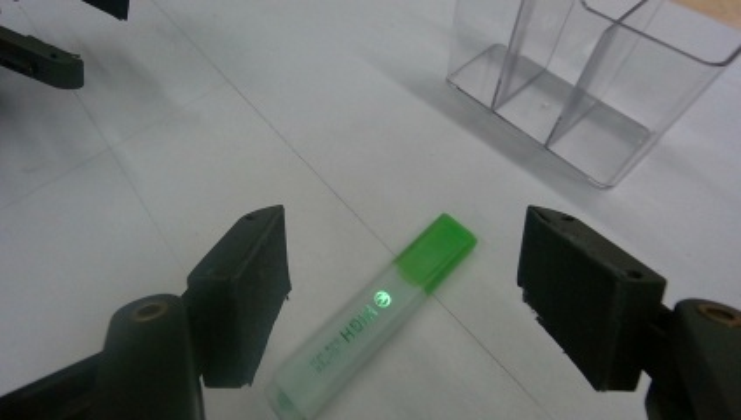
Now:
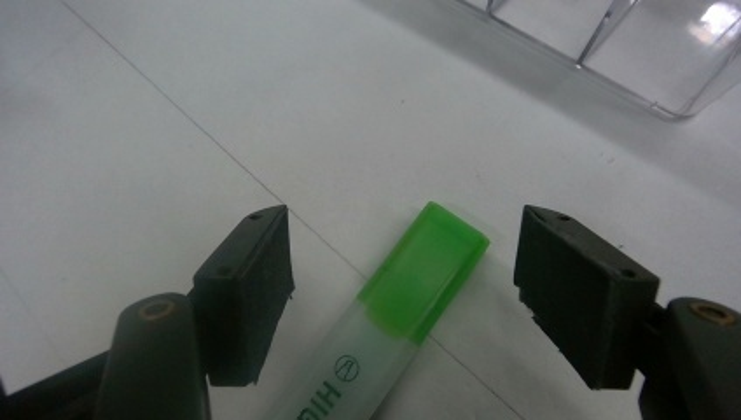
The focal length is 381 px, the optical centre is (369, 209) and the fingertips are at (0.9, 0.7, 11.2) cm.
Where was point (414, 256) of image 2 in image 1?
[431, 241]
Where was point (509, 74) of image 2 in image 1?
[501, 148]
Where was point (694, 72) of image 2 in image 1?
[615, 161]
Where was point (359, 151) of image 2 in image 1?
[400, 181]
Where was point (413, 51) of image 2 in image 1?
[441, 126]
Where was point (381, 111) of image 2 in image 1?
[417, 158]
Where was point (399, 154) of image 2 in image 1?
[425, 186]
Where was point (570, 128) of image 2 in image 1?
[536, 185]
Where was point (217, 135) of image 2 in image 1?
[308, 160]
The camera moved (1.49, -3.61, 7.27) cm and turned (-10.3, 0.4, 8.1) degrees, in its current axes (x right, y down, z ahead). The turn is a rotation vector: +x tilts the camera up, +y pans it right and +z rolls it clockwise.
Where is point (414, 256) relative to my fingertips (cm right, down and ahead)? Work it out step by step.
Same point in image 1: (431, 241)
Lens distortion: small
Without the rotation = (431, 241) rotated by (10.3, -0.4, -8.1) degrees = (428, 164)
Disparity in y = 164 - 256 = -92 px
Pixels from centre = 164 - 209 = -45 px
Depth = (focal length * move down - pixels from centre * move ahead) / disparity = (381 * (-3.61) - (-45) * 7.27) / (-92) = (-1375.41 - (-327.15)) / (-92) = -1048.26 / (-92) = 11.4 cm
Right of the camera = (x - centre x) * depth / focal length = (414 - 369) * 11.4 / 381 = 1.3 cm
Down from the camera = (y - centre y) * depth / focal length = (256 - 209) * 11.4 / 381 = 1.4 cm
From the fingertips = (right, down, depth) - fingertips = (1.3, 1.4, 11.4) - (0.9, 0.7, 11.2) = (0.4, 0.7, 0.2) cm
Between the fingers? yes
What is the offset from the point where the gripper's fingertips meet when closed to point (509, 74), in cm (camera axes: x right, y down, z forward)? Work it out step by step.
Same point in image 1: (501, 148)
Lens distortion: small
Without the rotation = (501, 148) rotated by (10.3, -0.4, -8.1) degrees = (489, 56)
Disparity in x = 489 - 509 = -20 px
Pixels from centre = 489 - 369 = 120 px
Depth = (focal length * move right - pixels from centre * move ahead) / disparity = (381 * 1.49 - 120 * 7.27) / (-20) = (567.69 - 872.4) / (-20) = -304.71 / (-20) = 15.2 cm
Right of the camera = (x - centre x) * depth / focal length = (509 - 369) * 15.2 / 381 = 5.6 cm
Down from the camera = (y - centre y) * depth / focal length = (74 - 209) * 15.2 / 381 = -5.4 cm
From the fingertips = (right, down, depth) - fingertips = (5.6, -5.4, 15.2) - (0.9, 0.7, 11.2) = (4.7, -6.1, 4.0) cm
Between the fingers? no
